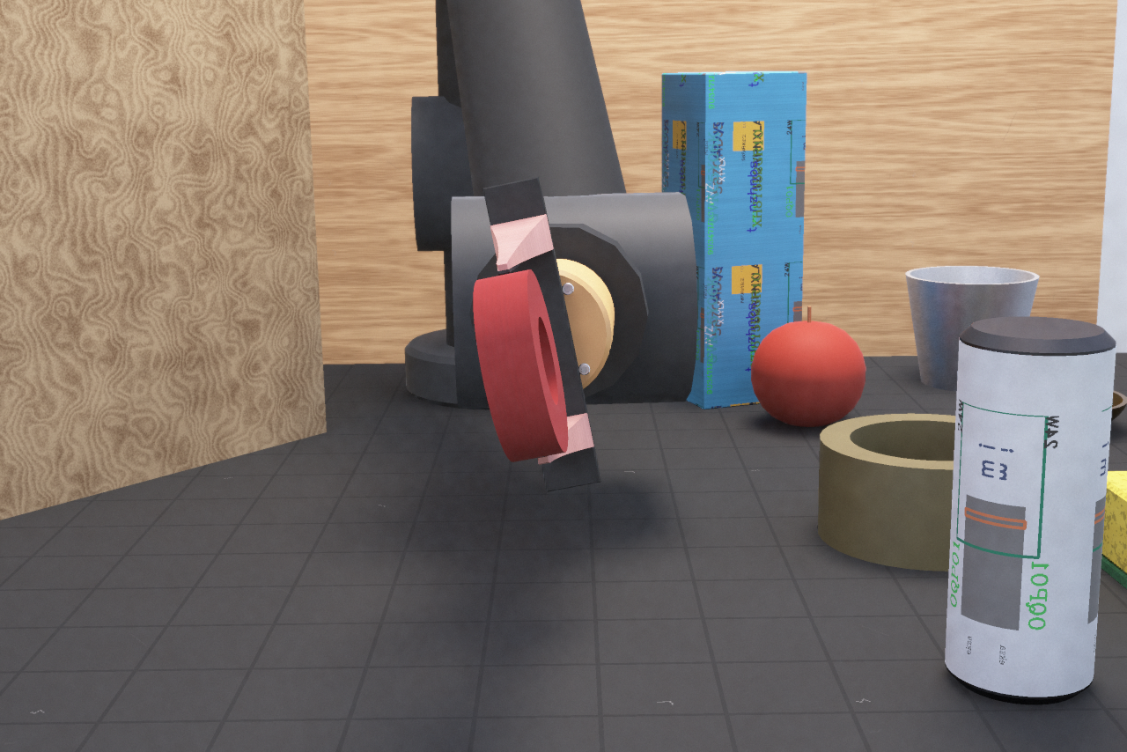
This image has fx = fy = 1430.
1. distance from camera to the can at (1028, 506) (mm)?
About 494 mm.
2. Where along the depth axis is the spot at pixel (895, 251), counting from the camera (mm)?
About 1387 mm.
3. Going by depth from the camera, is the spot at pixel (1106, 539) the nearer one relative to the cup at (959, 310)?
Yes.
